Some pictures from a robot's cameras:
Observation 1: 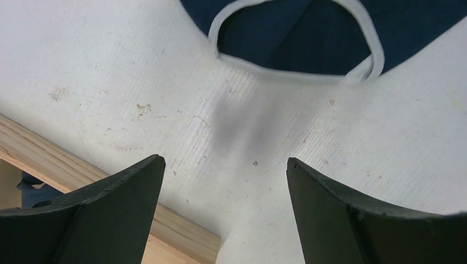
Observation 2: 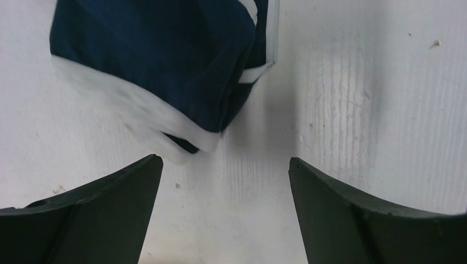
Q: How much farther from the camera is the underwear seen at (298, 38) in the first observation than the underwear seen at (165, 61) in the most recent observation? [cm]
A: 4.8 cm
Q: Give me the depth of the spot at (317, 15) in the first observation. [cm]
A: 20.7 cm
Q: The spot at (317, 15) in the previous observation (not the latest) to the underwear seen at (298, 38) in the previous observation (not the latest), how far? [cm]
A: 2.5 cm
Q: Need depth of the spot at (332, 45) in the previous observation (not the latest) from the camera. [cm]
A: 21.1 cm
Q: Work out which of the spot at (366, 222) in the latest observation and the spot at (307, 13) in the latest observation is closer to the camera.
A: The spot at (366, 222) in the latest observation
